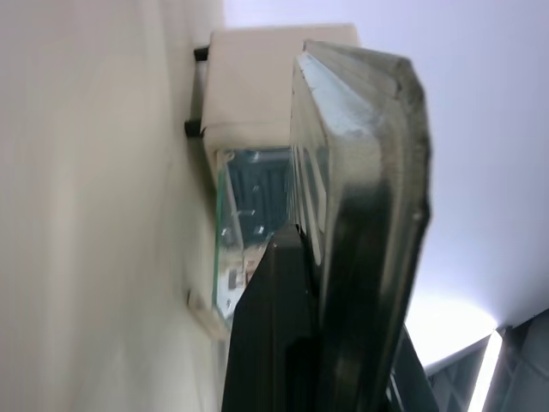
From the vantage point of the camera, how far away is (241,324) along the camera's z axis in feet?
0.203
